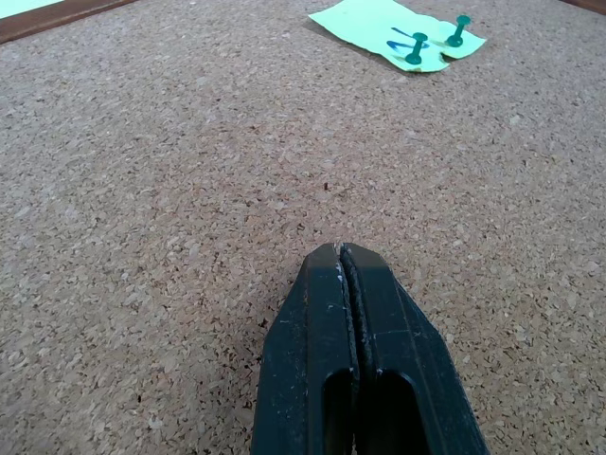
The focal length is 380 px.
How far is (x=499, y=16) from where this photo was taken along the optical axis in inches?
8.25

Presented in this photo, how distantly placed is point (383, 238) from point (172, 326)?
6.4 centimetres

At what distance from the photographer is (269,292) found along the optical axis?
10.0 cm

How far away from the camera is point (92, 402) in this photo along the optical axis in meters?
0.083

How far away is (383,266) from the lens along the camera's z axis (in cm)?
8.6

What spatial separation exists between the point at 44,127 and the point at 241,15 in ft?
0.352

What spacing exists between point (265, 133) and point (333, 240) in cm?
5.0

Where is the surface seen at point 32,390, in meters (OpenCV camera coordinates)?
(-0.061, 0.037, 0.083)

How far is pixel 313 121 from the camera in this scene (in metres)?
0.141

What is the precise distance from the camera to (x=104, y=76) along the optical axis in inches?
5.71

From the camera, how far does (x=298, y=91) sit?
0.150 meters

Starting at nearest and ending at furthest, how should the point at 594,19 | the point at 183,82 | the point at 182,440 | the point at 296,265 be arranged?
the point at 182,440, the point at 296,265, the point at 183,82, the point at 594,19

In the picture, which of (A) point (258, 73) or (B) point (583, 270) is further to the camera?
(A) point (258, 73)

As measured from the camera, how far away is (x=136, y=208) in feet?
0.365

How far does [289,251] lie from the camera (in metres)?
0.108

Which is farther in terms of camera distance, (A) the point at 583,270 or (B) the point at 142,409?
(A) the point at 583,270

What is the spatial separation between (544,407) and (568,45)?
19.7 cm

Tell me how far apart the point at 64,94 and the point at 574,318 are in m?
0.187

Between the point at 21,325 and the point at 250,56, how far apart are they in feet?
0.427

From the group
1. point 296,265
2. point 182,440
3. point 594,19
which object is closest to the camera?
point 182,440

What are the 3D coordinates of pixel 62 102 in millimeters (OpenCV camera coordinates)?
(-89, -47, 136)

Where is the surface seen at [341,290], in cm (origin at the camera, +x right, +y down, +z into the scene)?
(0.8, 1.3, 7.7)

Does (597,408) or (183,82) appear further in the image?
(183,82)
